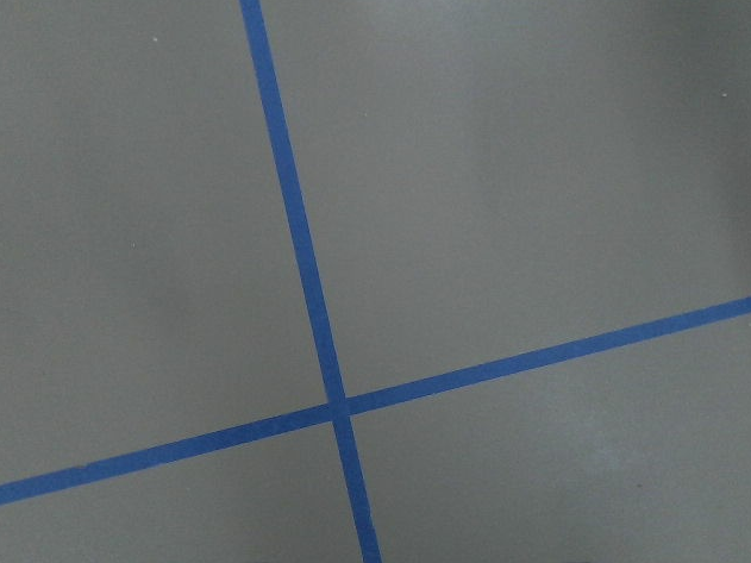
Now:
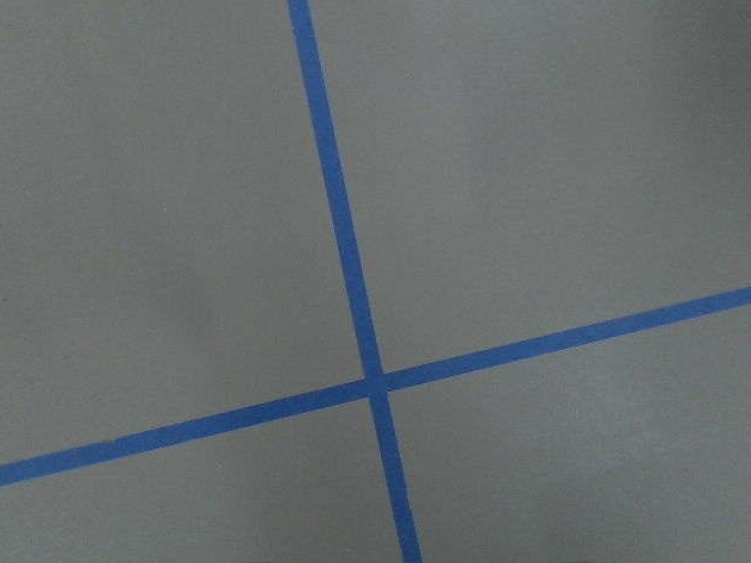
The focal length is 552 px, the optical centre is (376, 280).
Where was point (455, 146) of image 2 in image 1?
[413, 180]
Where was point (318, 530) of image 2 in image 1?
[284, 549]
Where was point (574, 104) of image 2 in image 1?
[527, 138]
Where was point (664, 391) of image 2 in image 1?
[617, 410]
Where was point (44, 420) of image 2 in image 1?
[18, 447]
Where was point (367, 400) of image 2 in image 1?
[330, 424]
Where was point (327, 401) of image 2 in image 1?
[292, 425]
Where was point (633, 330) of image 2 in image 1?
[587, 353]
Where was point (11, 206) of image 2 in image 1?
out of view
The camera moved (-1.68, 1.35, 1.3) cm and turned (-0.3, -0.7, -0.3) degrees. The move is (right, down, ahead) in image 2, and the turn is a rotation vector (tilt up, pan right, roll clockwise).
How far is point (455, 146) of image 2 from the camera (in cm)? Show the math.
Match in image 1: (413, 180)
Lens distortion: small
Corrected for the turn = (413, 180) rotated by (0.3, 0.7, 0.3) degrees = (420, 177)
Shift in x = 420 - 455 = -35 px
Pixels from centre = 420 - 376 = 44 px
Depth = (focal length · move right - pixels from centre · move ahead) / shift = (552 · (-1.68) - 44 · 1.3) / (-35) = (-927.36 - 57.2) / (-35) = -984.56 / (-35) = 28.1 cm
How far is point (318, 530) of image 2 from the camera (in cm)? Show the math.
Match in image 1: (284, 549)
Lens distortion: small
Corrected for the turn = (284, 549) rotated by (0.3, 0.7, 0.3) degrees = (290, 544)
Shift in x = 290 - 318 = -28 px
Pixels from centre = 290 - 376 = -86 px
Depth = (focal length · move right - pixels from centre · move ahead) / shift = (552 · (-1.68) - (-86) · 1.3) / (-28) = (-927.36 - (-111.8)) / (-28) = -815.56 / (-28) = 29.1 cm
